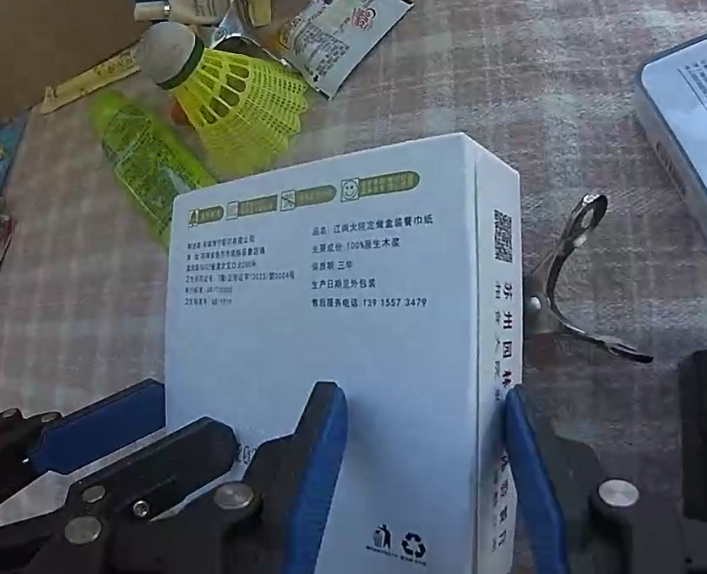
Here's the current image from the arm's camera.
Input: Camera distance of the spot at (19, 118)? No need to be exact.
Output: Close to 40 centimetres.
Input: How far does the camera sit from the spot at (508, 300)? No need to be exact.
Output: I'd say 12 centimetres.
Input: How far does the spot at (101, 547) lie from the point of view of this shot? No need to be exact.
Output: Looks like 7 centimetres.
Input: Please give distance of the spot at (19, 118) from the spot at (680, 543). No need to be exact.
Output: Around 54 centimetres.
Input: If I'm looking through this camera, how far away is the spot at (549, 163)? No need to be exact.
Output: 17 centimetres.
